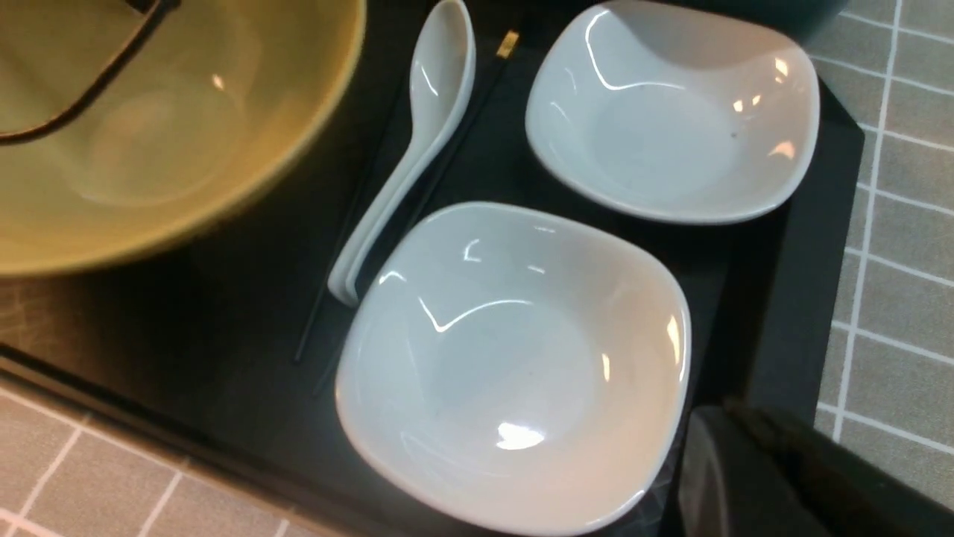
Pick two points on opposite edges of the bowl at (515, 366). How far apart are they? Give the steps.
Real size ≈ 13.2 cm
Edges: (356, 317), (677, 424)
Apparent size = √((677 - 356)² + (424 - 317)²) = 338 px
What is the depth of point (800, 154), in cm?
30.6
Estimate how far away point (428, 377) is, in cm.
28.7
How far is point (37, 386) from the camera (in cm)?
29.5
